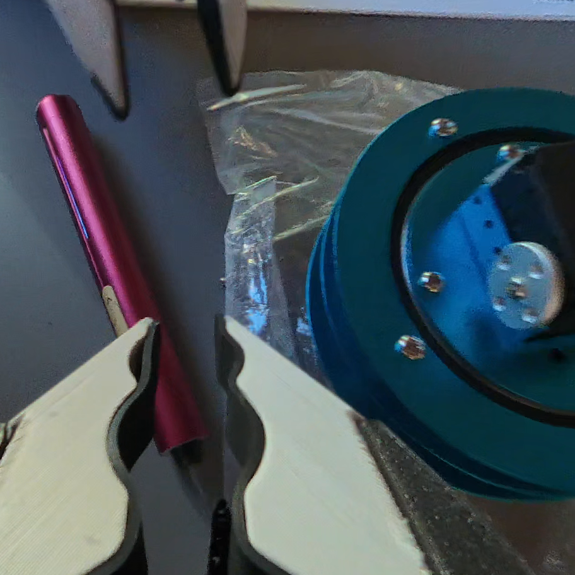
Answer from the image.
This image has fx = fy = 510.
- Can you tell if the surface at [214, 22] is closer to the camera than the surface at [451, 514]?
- Nope
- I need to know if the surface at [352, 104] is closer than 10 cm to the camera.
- Nope
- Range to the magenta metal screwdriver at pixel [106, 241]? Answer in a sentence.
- Measured from the camera, the magenta metal screwdriver at pixel [106, 241] is 19.5 cm away.
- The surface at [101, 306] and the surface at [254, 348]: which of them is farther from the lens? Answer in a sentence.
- Between the surface at [101, 306] and the surface at [254, 348], the more distant from the lens is the surface at [101, 306].
